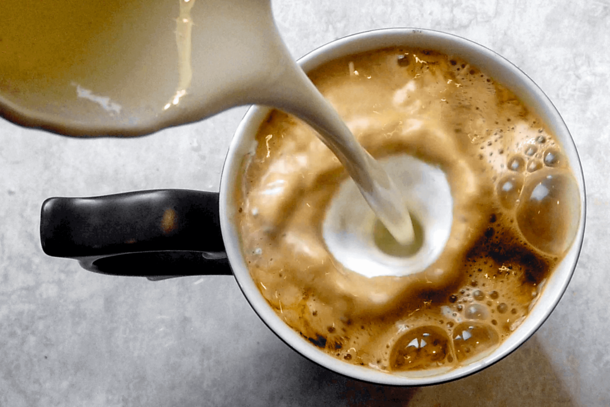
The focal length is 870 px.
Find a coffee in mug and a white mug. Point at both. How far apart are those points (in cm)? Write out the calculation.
Coffee in mug: at (474, 213), depth ≈ 21.2 cm
White mug: at (227, 208), depth ≈ 19.9 cm
Difference in the image plane ≈ 5.9 cm
Depth difference = 21.2 − 19.9 = 1.3 cm
Straight-line distance = √(difference in the image plane² + depth difference²) = √(5.9² + 1.3²) = 6.0 cm
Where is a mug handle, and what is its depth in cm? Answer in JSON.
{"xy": [137, 233], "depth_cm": 19.0}
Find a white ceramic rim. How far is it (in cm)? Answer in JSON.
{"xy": [497, 74], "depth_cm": 20.4}
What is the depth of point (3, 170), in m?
0.28
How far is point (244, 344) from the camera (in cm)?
26.1
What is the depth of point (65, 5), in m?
0.15
